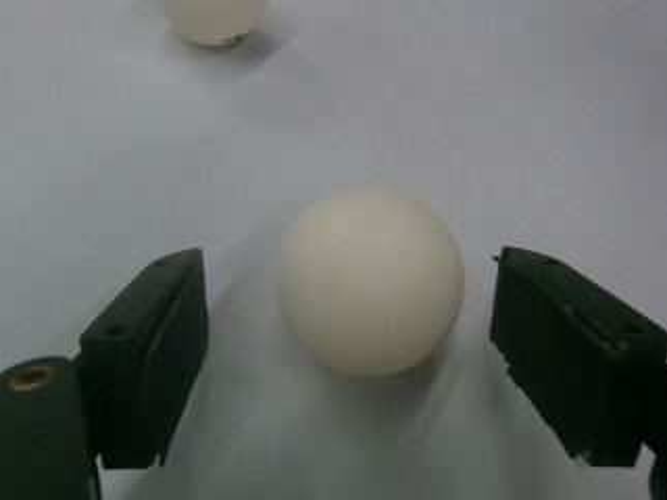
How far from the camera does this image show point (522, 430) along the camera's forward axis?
0.108 m

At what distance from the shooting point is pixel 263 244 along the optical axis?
0.408ft

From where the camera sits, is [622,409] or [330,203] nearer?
[622,409]

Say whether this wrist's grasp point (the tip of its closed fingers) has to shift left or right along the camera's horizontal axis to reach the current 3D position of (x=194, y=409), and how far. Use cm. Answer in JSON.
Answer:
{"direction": "left", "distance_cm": 3.4}

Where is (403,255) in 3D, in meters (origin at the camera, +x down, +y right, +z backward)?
(0.001, 0.013, -0.084)

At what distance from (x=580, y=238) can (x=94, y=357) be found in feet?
0.447

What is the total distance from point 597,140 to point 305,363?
13.5cm

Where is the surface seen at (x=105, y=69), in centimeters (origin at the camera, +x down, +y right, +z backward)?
(-6.3, -8.0, -15.3)

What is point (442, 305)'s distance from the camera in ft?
0.290

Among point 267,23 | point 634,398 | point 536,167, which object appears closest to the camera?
point 634,398

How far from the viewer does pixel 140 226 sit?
12.2 cm

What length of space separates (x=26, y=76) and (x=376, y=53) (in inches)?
4.96

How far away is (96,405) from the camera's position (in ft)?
0.201

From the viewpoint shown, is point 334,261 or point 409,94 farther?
point 409,94

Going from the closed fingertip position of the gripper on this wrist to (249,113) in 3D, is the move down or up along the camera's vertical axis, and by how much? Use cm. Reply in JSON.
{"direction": "up", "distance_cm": 5.4}

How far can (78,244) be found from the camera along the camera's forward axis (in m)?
0.116

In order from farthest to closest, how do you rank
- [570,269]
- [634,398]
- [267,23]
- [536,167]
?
1. [267,23]
2. [536,167]
3. [570,269]
4. [634,398]

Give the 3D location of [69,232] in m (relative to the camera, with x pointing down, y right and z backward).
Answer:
(-0.005, -0.071, -0.118)

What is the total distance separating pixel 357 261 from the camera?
83 mm

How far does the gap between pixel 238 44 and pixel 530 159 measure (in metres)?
0.114

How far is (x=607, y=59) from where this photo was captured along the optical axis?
198 mm

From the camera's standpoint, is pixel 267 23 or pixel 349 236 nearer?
pixel 349 236

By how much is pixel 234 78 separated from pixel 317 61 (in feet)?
0.108

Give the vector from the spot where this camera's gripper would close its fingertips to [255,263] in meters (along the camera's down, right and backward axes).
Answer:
(-0.004, -0.024, -0.007)

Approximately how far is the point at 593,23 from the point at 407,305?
201mm

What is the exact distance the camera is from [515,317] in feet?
0.290

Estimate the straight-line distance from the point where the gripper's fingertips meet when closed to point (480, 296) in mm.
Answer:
39
